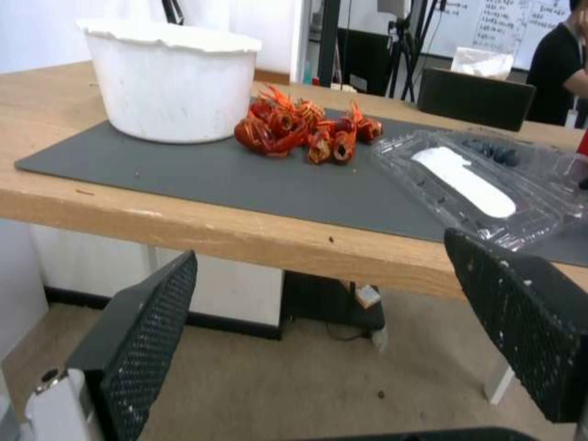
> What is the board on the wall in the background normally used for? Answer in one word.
Writing
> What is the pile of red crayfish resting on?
The red crayfish are on a dark grey mat on the table.
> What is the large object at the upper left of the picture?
A white tub
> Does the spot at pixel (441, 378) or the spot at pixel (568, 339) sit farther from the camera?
The spot at pixel (441, 378).
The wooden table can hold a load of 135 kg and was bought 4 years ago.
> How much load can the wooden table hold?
135 kg
